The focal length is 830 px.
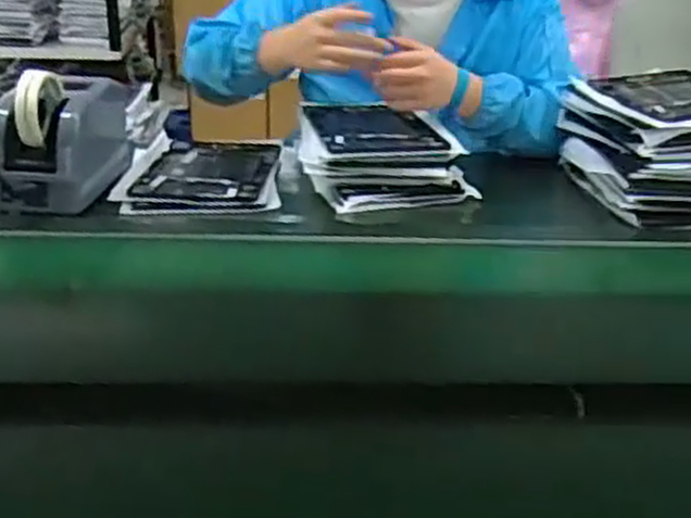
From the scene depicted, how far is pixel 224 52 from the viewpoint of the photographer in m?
1.24

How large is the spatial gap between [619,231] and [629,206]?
0.04 m

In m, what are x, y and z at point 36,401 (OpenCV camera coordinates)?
(-0.275, 0.127, 0.762)

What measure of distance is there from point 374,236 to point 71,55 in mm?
1828

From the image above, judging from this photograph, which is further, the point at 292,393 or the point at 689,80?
the point at 689,80

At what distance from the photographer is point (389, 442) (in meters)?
0.93

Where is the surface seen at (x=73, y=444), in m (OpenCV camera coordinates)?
(-0.252, 0.172, 0.792)

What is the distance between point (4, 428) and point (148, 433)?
139 millimetres

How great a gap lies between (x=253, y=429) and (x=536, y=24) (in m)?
0.79

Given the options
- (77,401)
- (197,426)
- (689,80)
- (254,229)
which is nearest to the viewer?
(77,401)

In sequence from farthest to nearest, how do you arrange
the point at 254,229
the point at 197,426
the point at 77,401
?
1. the point at 254,229
2. the point at 197,426
3. the point at 77,401

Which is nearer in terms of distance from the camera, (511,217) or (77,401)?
(77,401)

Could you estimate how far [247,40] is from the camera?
1.22 meters

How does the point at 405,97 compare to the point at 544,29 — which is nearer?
the point at 405,97

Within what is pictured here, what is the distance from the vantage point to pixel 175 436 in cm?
85.5

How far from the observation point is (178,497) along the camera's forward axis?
2.817ft

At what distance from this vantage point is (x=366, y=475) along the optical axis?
92.2 cm

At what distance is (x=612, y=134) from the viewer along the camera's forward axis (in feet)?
3.62

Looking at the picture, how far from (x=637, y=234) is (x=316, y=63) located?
486 millimetres

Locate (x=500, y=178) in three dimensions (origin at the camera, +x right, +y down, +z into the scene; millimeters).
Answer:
(233, -121, 1233)

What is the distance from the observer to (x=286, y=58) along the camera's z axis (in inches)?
45.76

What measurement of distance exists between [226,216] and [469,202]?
0.32m

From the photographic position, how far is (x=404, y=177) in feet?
3.55
